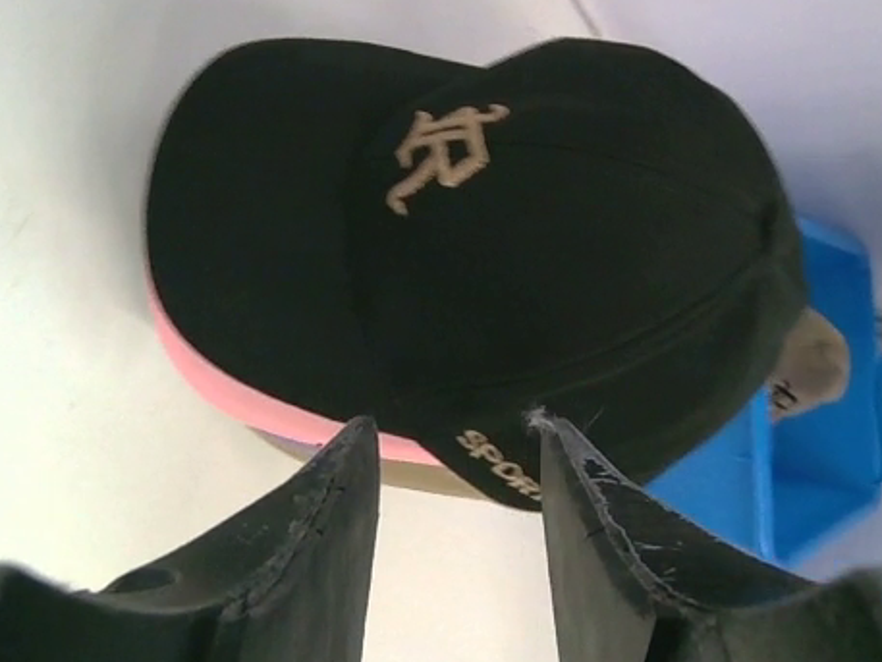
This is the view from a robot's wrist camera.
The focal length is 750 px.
Query: Teleop check — nudging the hand 6 cm forward, would it still be short of the black hat? Write 1 for yes and 0 for no.
Result: 1
Query: Where does the black hat sit laterally compared with the fingertips, in cm?
Result: Right: 0.8 cm
